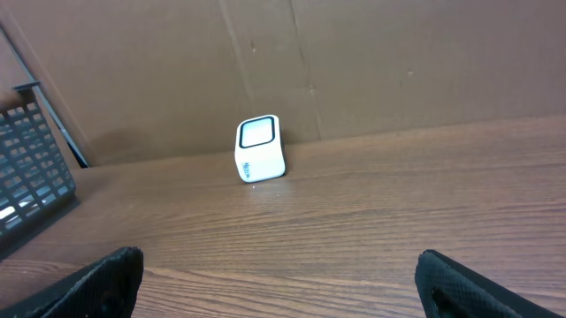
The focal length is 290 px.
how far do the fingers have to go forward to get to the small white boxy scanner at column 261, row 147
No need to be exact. Estimated 42 cm.
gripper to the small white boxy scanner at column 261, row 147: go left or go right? From what I can see, left.
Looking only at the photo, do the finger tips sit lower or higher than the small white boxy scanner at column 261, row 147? In the photo, the finger tips appear lower than the small white boxy scanner at column 261, row 147.
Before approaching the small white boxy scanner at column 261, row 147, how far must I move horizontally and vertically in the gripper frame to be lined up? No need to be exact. You'd move 4 cm left and 13 cm down.
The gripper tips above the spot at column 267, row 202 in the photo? No.
